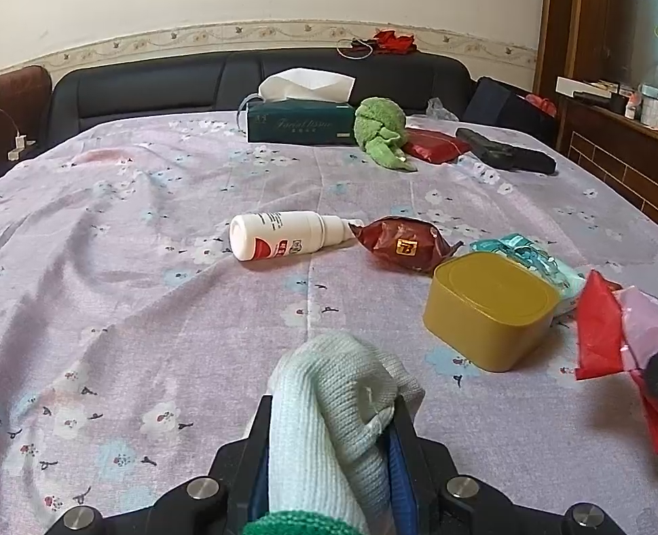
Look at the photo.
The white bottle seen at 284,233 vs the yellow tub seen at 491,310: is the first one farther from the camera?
Yes
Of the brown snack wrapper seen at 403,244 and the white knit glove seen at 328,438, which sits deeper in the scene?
The brown snack wrapper
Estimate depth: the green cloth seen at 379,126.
About 20.0 inches
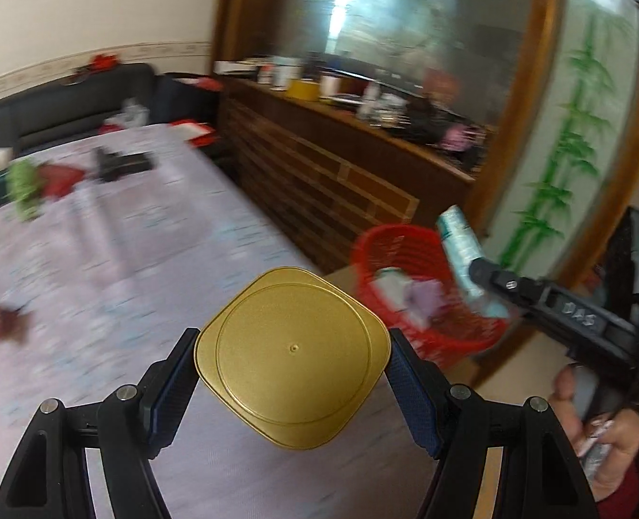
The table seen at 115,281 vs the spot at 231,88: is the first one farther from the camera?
No
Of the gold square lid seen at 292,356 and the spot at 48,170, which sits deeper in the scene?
The spot at 48,170
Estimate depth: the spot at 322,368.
About 3.7 inches
